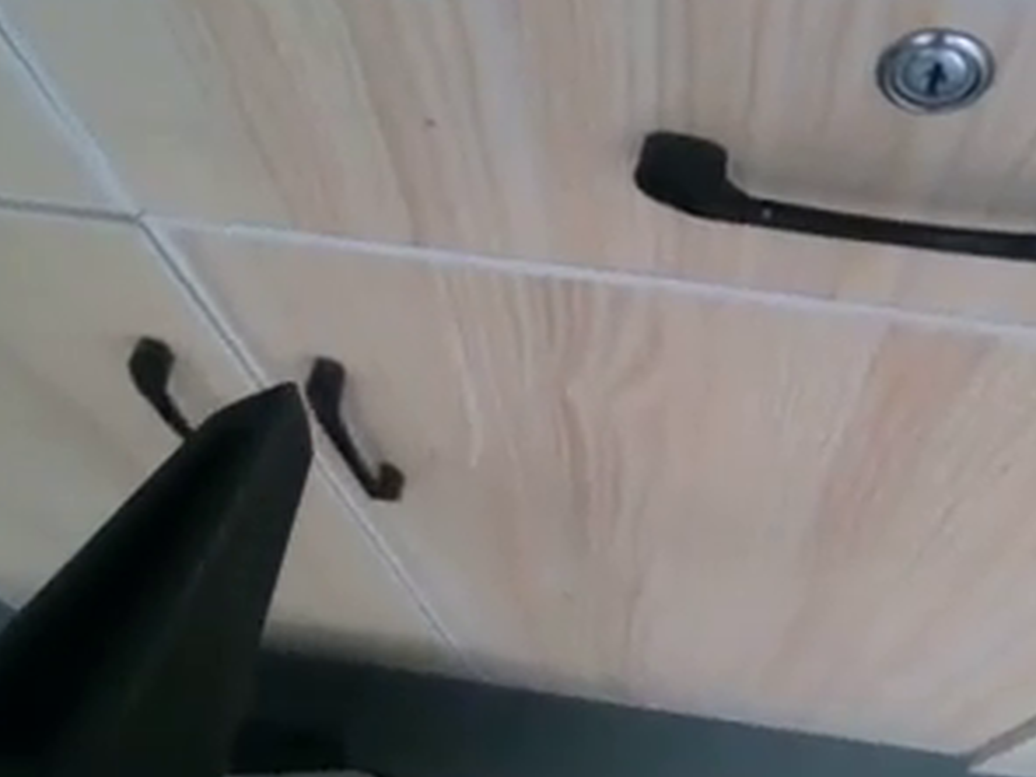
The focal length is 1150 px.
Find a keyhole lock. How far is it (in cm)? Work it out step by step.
Pixel: (939, 68)
Opposite edges: (880, 70), (992, 70)
Span in the image = 992 − 880 = 112 px
Physical span ≈ 2.4 cm
Depth = focal length × physical span / span in the image = 1150 × 2.4 / 112 = 24.6 cm
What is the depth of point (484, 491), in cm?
52.7
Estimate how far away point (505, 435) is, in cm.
45.9
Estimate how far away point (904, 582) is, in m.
0.58
